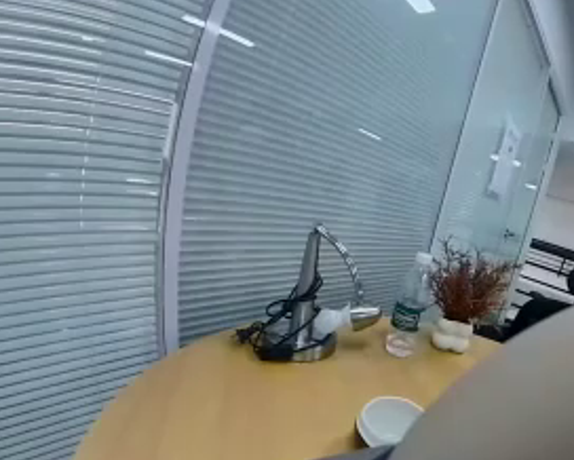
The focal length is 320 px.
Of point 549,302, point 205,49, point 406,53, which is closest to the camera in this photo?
point 205,49

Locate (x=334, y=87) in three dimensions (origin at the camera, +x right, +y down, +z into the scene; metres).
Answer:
(0.101, -0.372, 0.842)

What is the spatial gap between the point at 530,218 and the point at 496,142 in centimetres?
149.5

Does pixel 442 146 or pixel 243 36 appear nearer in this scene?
pixel 243 36

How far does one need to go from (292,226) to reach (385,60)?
1.841 ft

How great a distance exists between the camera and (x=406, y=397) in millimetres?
467

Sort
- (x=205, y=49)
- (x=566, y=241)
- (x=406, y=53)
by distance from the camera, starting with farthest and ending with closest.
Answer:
(x=566, y=241)
(x=406, y=53)
(x=205, y=49)

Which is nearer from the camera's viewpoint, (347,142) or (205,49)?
(205,49)

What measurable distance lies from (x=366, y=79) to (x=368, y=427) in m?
0.88

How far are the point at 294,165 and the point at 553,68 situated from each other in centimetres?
231.6

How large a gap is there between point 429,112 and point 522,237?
207.3 centimetres

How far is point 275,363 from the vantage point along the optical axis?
56.8 cm

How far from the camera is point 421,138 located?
1103 mm

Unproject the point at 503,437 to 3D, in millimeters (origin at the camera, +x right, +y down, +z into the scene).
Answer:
(37, 39, 41)

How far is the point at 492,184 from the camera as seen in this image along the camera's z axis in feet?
5.30

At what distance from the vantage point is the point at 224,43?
2.178 ft

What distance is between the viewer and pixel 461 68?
1138mm

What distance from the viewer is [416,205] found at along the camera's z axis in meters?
1.19

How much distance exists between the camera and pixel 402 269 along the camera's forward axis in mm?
1233

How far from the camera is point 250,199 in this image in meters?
0.79

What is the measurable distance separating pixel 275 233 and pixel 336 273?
253mm

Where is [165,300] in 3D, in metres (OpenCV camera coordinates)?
(-0.262, 0.139, 0.717)

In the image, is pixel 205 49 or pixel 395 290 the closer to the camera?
pixel 205 49
